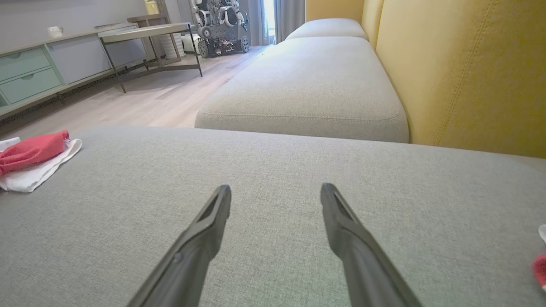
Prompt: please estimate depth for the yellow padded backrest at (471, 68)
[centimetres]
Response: Roughly 37.9 centimeters.

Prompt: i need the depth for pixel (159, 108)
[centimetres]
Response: Looks like 166.3 centimeters.

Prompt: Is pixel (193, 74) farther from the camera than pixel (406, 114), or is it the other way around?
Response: I'd go with pixel (193, 74).

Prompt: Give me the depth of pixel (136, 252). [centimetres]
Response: About 20.2 centimeters.

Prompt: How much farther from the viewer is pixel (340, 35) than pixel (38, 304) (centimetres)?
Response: 134.7 centimeters behind.

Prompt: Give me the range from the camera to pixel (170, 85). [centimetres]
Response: It's about 215.9 centimeters away.

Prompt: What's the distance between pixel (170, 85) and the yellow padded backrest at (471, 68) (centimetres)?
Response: ~226.2 centimeters

